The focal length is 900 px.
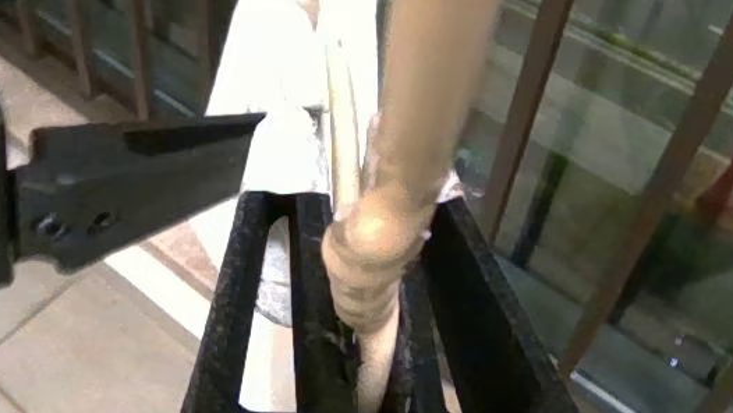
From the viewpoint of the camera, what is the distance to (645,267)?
799mm

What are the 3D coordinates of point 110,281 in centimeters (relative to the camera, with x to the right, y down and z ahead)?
(-40.1, 11.7, 137.7)

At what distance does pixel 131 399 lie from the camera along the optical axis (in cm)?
129.0

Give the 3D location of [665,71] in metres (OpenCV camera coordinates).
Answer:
(0.210, -0.096, 0.665)

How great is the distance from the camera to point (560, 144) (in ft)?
2.55

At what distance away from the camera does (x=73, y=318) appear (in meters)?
1.36

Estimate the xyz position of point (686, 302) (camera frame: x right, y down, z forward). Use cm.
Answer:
(26.6, 8.0, 79.8)

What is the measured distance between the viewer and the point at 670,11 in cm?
63.1

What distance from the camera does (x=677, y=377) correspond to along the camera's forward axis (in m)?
0.86

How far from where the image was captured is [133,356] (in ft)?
4.36

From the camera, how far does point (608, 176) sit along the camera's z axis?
0.76 metres

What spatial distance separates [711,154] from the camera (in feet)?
2.24
